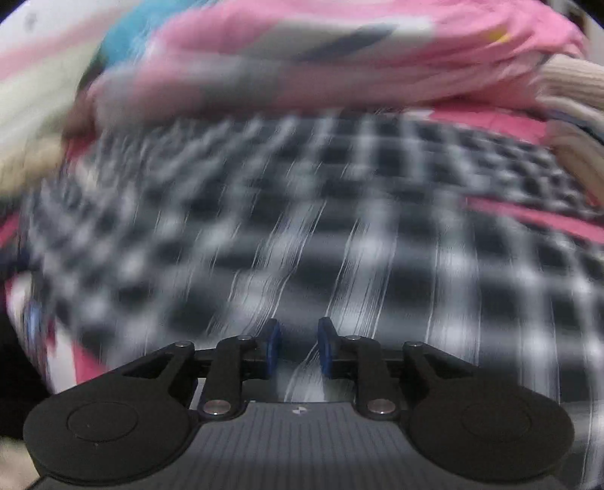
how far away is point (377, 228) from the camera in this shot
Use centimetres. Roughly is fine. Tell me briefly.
Point (377, 228) appears at a camera distance of 21 centimetres.

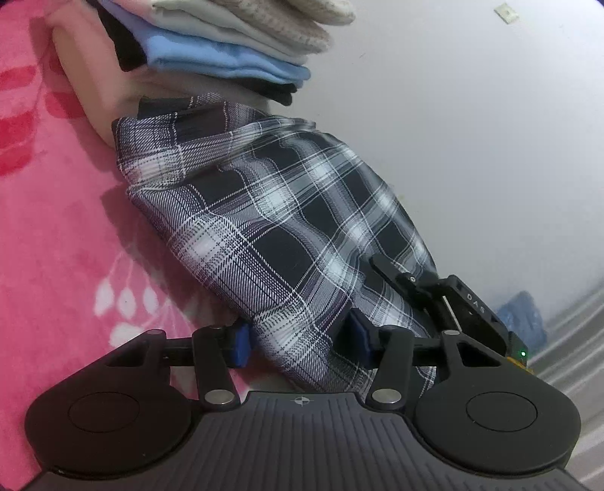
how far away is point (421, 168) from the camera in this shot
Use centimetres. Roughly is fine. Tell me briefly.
Point (421, 168) appears at a camera distance of 97 centimetres.

